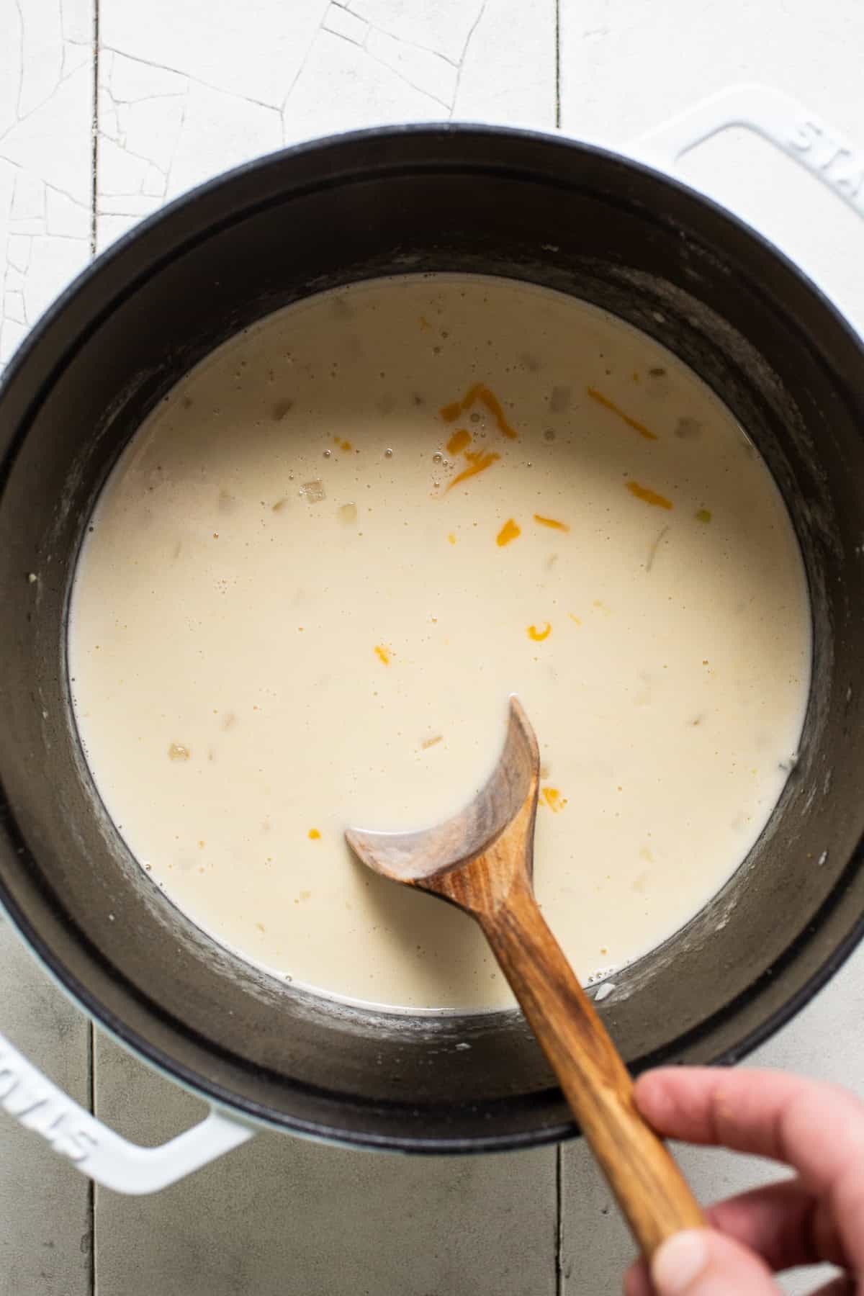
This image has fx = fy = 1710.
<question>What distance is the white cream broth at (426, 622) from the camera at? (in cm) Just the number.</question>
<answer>56.5</answer>
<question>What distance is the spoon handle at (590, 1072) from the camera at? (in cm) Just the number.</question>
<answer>45.6</answer>
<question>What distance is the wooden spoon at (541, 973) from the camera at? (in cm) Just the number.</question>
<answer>48.5</answer>
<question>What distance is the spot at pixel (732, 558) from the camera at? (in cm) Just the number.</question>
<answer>57.5</answer>
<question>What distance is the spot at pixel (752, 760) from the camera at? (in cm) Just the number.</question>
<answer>57.5</answer>
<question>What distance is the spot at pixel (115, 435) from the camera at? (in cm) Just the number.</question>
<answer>56.6</answer>
